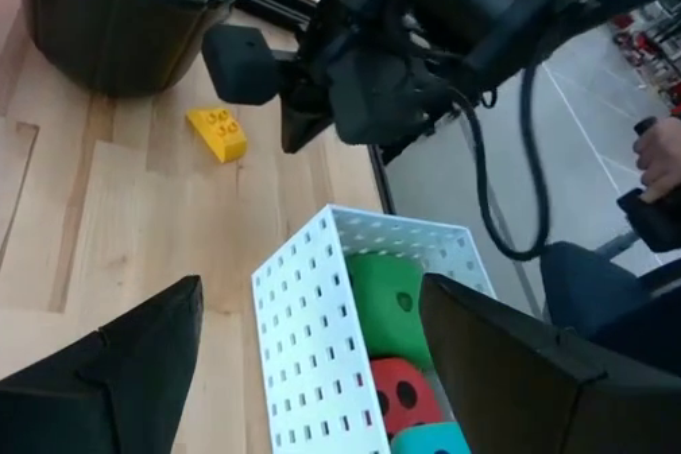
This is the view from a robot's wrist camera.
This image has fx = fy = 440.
To push the yellow block near (220, 130) toward the green block near (385, 274), which side of the yellow block near (220, 130) does my hand go on, left or right, from the camera's view? left
Which way would a fan aimed from the green block near (385, 274) at the yellow block near (220, 130) push the air, left or right as seen by the camera? left
Measuring in pixels up from the bottom edge of the photo, is the green block near (385, 274) at a greater height than the yellow block near (220, 130)? no
